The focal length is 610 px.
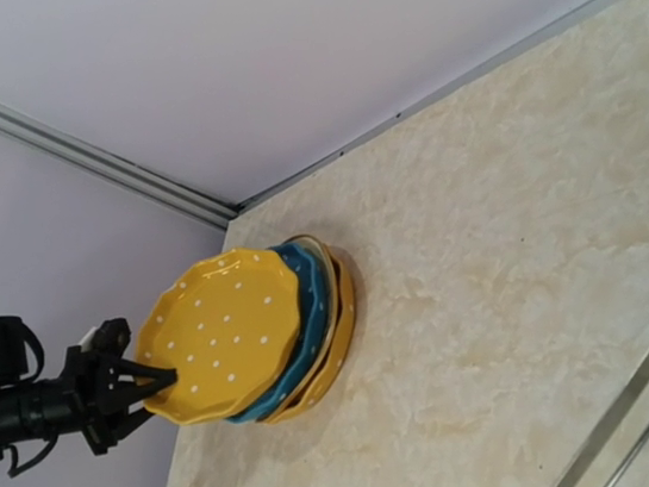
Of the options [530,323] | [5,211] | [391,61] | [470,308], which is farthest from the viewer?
[5,211]

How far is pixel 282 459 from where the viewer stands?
589mm

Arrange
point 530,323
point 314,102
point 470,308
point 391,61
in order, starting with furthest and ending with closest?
point 314,102 → point 391,61 → point 470,308 → point 530,323

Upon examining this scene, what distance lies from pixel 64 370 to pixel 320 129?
1.358 ft

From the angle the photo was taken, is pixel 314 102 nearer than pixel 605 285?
No

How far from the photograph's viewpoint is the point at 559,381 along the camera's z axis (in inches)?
14.62

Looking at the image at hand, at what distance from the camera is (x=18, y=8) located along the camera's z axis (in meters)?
0.621

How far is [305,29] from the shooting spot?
0.597m

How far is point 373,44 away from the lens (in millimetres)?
602

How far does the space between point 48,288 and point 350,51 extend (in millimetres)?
526

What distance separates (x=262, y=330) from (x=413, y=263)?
16.4cm

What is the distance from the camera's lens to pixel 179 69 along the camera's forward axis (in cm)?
68.7

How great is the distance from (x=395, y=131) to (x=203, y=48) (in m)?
0.232

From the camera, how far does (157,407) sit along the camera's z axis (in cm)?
56.7

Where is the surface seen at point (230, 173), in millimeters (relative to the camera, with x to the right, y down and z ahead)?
(-140, -104, 891)

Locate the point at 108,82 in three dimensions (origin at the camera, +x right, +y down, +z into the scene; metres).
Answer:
(-0.272, -0.202, 0.728)

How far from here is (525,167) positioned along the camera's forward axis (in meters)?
0.466

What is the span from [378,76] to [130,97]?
326mm

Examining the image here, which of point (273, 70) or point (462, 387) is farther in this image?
point (273, 70)

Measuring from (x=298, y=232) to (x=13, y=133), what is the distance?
1.478 ft

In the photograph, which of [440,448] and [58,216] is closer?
[440,448]

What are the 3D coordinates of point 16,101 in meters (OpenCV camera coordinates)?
(-0.437, -0.200, 0.793)

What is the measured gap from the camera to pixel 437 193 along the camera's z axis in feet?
1.797
